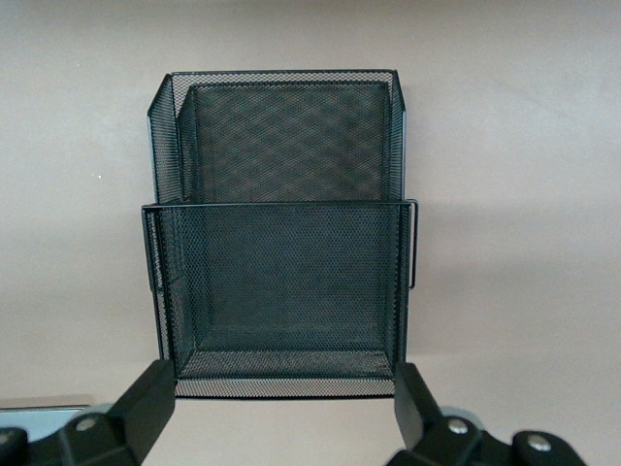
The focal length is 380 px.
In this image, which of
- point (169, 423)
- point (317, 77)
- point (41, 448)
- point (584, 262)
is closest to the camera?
point (41, 448)

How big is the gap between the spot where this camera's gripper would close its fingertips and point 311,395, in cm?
24.1

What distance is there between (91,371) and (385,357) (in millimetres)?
424

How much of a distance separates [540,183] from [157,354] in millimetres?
572

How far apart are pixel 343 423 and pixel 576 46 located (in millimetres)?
584

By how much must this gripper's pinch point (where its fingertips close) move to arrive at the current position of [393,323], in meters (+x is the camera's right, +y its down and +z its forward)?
(0.096, 0.035, 0.234)

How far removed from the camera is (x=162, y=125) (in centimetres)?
37.7

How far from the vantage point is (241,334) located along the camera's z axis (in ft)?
1.663

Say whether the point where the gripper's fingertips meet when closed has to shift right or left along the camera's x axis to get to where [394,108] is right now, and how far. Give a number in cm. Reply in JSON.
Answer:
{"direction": "right", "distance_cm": 9.7}

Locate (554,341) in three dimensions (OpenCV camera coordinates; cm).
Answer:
(33.8, 14.9, 52.0)

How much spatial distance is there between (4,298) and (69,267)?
0.109 meters

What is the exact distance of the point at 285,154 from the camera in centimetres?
47.8

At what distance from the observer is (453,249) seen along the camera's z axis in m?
0.497

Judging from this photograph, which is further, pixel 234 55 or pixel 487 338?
pixel 487 338

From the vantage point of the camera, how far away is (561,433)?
548 mm

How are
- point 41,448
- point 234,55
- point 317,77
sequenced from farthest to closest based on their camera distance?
point 234,55 > point 317,77 > point 41,448

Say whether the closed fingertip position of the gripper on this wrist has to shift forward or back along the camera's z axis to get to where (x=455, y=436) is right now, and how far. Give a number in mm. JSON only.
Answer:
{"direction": "back", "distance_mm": 64}

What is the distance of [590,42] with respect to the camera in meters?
0.448

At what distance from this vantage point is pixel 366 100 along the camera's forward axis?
18.24 inches

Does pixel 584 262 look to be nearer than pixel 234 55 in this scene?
No

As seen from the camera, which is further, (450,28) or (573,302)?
(573,302)

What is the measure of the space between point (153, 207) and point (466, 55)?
15.72 inches

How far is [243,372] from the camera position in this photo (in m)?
0.416

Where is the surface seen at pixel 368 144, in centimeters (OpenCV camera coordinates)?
(7.0, -11.4, 47.4)

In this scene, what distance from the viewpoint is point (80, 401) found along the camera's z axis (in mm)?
552

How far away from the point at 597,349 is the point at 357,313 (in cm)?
34.5

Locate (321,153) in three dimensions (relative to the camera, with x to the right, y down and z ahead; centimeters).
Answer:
(1.1, -10.2, 47.7)
